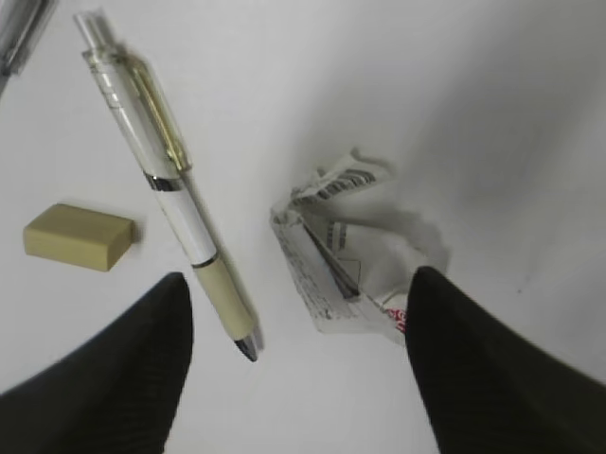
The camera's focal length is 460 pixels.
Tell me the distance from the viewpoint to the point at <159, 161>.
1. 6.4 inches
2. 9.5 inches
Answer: 1
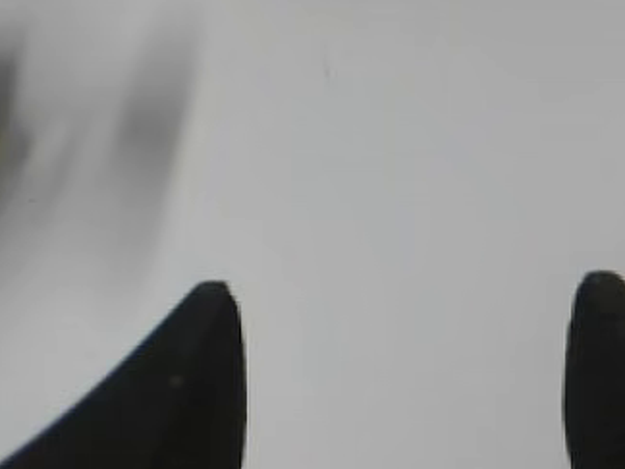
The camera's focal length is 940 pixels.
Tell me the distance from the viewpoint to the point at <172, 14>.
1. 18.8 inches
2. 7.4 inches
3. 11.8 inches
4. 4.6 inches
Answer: 1
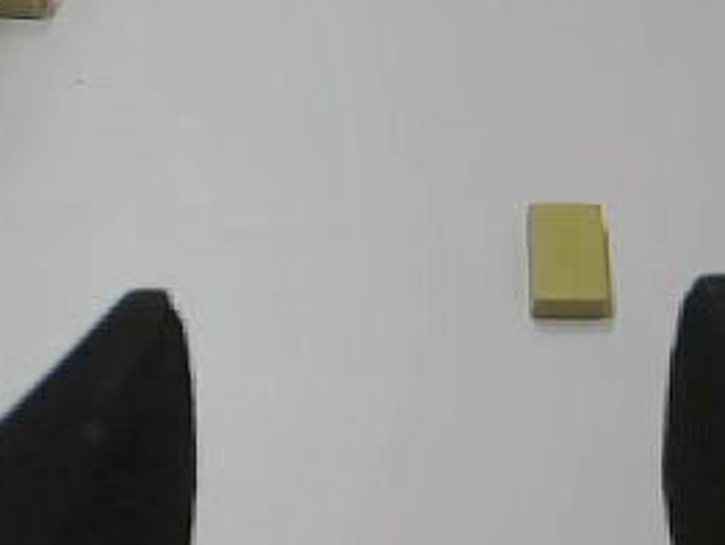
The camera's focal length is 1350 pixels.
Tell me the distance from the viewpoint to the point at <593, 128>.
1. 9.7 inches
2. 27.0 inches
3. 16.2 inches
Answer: 3
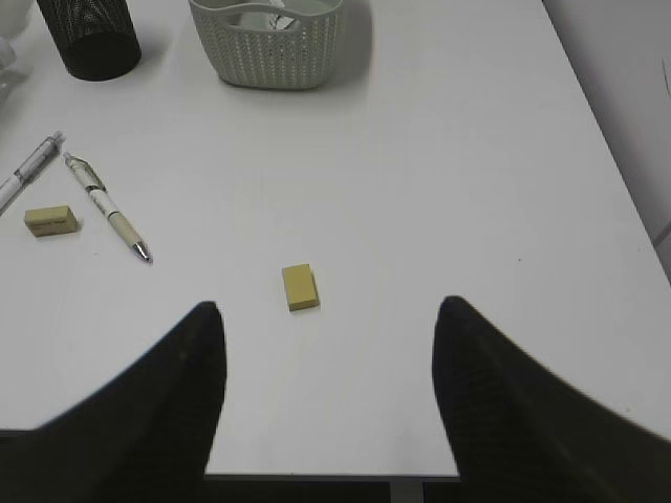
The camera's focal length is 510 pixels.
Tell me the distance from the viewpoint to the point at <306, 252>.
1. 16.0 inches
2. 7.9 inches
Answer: 1
